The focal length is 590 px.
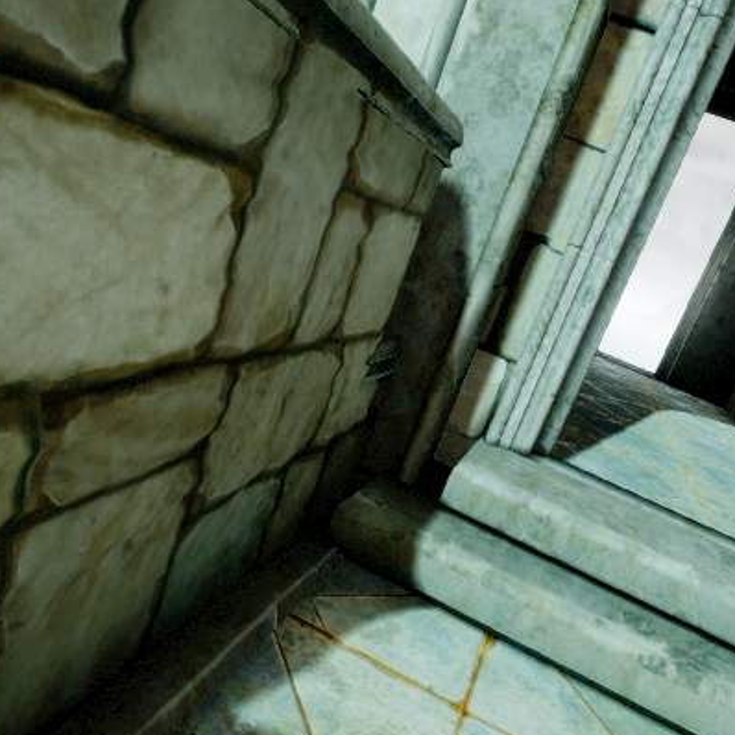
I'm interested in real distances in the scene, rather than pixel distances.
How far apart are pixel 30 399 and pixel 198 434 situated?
0.42 meters

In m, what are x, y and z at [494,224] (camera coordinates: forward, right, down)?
(2.19, 0.49, -0.54)

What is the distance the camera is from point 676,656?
181cm

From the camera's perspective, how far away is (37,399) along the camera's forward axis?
905mm

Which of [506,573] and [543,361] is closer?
[506,573]

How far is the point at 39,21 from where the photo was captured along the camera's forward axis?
0.67 m

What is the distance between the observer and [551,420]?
8.73 feet

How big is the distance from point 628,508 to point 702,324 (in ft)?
22.6

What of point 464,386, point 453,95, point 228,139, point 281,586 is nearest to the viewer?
point 228,139

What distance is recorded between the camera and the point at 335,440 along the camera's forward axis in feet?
7.02

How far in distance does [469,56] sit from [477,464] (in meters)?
1.55

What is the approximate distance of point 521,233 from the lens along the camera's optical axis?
98.1 inches

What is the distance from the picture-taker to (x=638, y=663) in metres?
1.79

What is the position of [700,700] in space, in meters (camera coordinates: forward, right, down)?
(1.73, 1.06, 1.06)

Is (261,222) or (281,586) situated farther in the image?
(281,586)

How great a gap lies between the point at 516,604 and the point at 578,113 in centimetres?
195

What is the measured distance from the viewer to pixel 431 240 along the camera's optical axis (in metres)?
2.31

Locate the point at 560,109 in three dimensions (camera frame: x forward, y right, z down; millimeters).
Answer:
(2058, 701, -924)

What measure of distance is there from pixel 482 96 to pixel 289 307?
4.29 ft

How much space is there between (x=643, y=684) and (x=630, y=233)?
5.75ft

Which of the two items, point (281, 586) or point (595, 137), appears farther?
point (595, 137)

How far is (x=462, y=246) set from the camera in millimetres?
2267

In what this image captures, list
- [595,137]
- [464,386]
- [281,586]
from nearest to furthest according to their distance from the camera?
[281,586] < [595,137] < [464,386]
